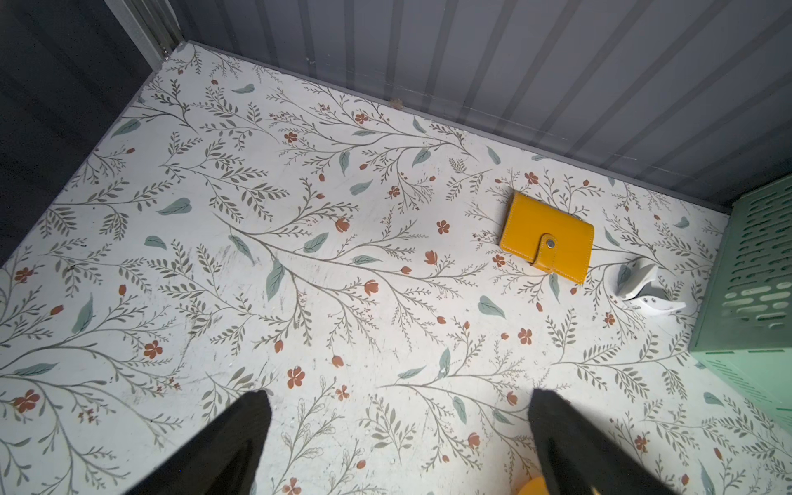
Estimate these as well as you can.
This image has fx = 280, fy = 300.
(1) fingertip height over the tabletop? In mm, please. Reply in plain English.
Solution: I'd estimate 183 mm.
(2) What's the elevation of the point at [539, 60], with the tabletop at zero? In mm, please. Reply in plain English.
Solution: Its height is 87 mm.
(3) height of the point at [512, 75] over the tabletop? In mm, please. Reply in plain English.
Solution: It's 62 mm up.
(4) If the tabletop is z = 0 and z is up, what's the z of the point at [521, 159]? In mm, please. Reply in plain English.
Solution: It's 0 mm up.
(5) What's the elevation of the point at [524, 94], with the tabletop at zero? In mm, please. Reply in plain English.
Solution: Its height is 45 mm.
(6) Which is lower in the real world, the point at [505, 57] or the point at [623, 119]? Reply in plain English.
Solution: It's the point at [623, 119].
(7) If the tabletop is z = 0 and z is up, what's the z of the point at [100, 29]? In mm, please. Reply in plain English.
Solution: It's 22 mm up.
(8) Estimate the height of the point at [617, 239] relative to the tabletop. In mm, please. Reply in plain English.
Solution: Its height is 0 mm.
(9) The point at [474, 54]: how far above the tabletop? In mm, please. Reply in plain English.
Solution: Its height is 72 mm.
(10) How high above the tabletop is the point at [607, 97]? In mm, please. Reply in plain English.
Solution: It's 73 mm up.
